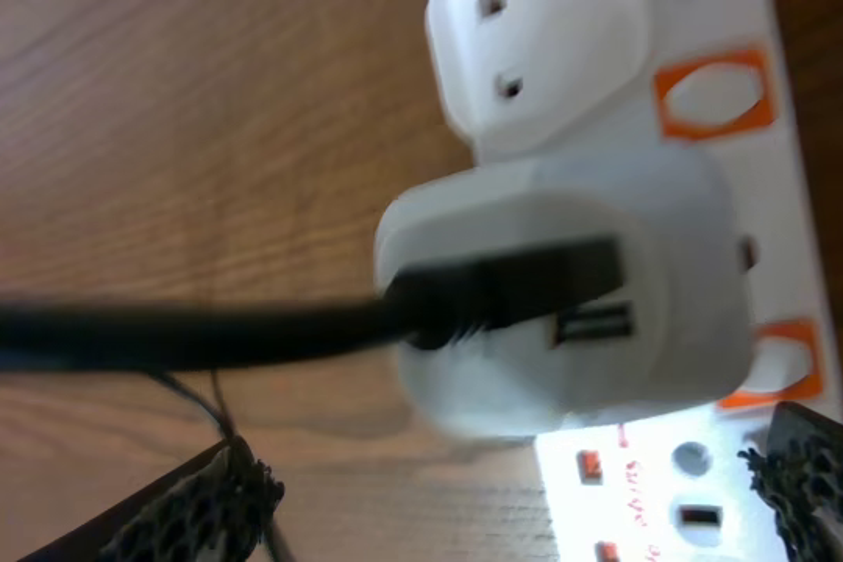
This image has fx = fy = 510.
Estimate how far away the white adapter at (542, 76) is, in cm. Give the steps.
Real span ≈ 4.5 cm
Opposite edges: (437, 76), (636, 76)
Span in the image = 636 − 437 = 199 px
Depth = focal length × real span ÷ span in the image = 510 × 4.5 ÷ 199 = 11.5 cm
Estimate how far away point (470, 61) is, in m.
0.114
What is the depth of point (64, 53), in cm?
23.3
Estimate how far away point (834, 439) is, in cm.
7.6
